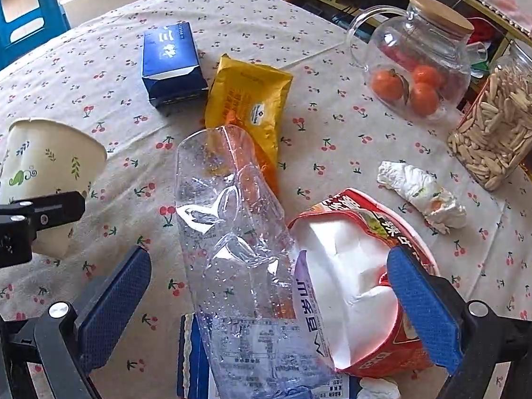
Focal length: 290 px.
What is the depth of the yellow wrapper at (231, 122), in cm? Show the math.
Real span ≈ 6.7 cm
Opposite edges: (203, 119), (280, 128)
Span in pixels = √((280 - 203)² + (128 - 119)²) = 78 px
Depth = focal length · real span / span in pixels = 290 · 6.7 / 78 = 24.9 cm
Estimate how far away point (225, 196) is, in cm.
14.8
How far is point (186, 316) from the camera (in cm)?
15.5
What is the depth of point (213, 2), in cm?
43.9
